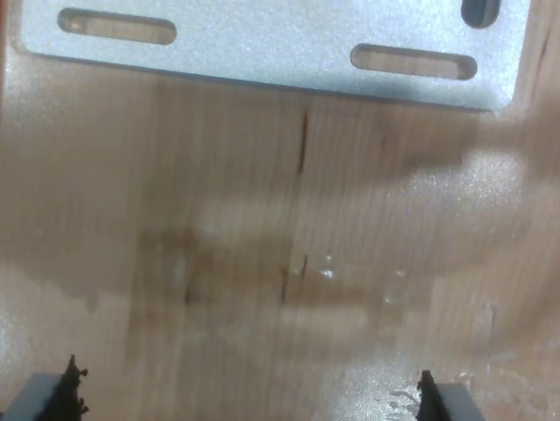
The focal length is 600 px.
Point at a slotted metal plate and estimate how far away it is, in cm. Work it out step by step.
Location: (273, 51)
Endpoints: (46, 55), (520, 55)
Apparent size = 520 - 46 = 474 px
Real size ≈ 12.6 cm
Depth = focal length × real size / apparent size = 600 × 12.6 / 474 = 15.9 cm
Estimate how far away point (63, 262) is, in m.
0.18
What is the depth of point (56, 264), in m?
0.18
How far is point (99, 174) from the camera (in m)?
0.17
